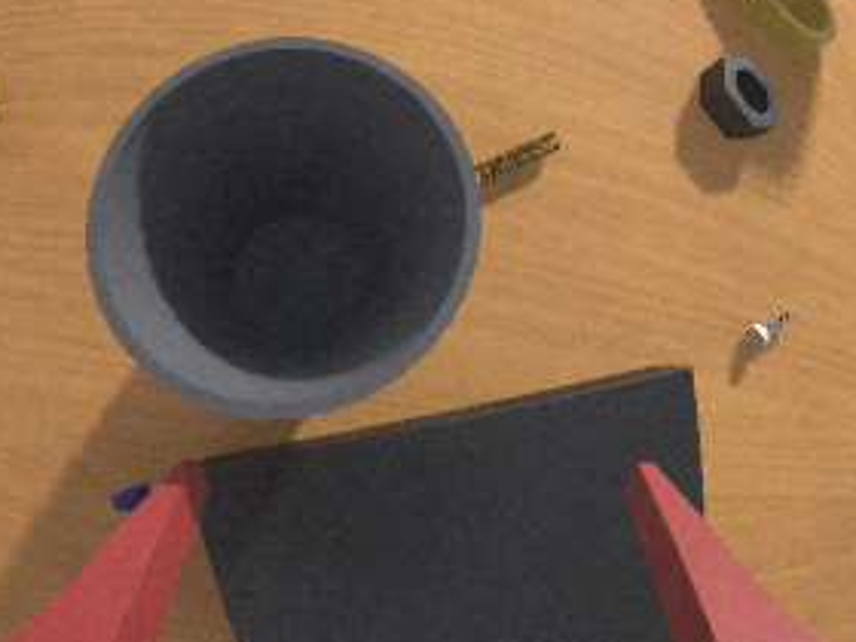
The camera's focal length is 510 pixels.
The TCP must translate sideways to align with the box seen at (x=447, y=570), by 0.9 centimeters right.
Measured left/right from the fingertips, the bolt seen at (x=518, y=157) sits 3.7 centimeters right.
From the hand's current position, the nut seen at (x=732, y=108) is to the right.
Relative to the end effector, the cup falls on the left.
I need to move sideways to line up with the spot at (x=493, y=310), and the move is 2.7 centimeters right.
